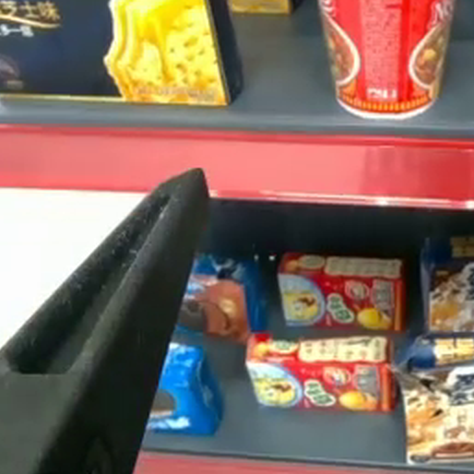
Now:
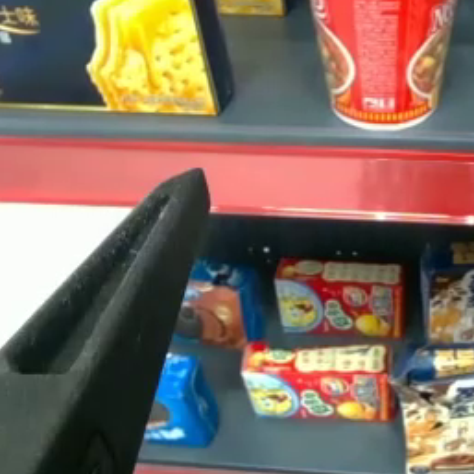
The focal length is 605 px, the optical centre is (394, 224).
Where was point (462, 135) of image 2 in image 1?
[462, 124]
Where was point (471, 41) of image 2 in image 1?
[471, 38]
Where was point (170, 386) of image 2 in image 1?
[176, 375]
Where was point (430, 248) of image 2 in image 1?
[430, 242]
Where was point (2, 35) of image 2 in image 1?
[24, 29]
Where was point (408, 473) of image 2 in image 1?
[409, 461]
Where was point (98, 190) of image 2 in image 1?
[112, 177]
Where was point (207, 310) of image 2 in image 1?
[212, 303]
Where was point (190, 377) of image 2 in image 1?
[196, 366]
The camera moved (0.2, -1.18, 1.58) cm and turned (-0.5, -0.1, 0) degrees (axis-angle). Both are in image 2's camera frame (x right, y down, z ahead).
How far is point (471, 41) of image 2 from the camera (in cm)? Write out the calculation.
In image 1: (471, 38)
Lens distortion: small
Corrected for the turn = (471, 38) rotated by (0.5, 0.1, 0) degrees = (472, 32)
Shift in y = 32 - 41 = -9 px, too small to triangulate
Depth ≈ 41.3 cm
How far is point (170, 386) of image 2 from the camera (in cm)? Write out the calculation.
In image 1: (176, 375)
Lens distortion: small
Corrected for the turn = (176, 375) rotated by (0.5, 0.1, 0) degrees = (178, 369)
Shift in y = 369 - 386 = -17 px
Pixels from centre = 369 - 224 = 145 px
Depth = (focal length * move down - pixels from centre * move ahead) / shift = (605 * (-1.18) - 145 * 1.58) / (-17) = (-713.9 - 229.1) / (-17) = -943 / (-17) = 55.5 cm
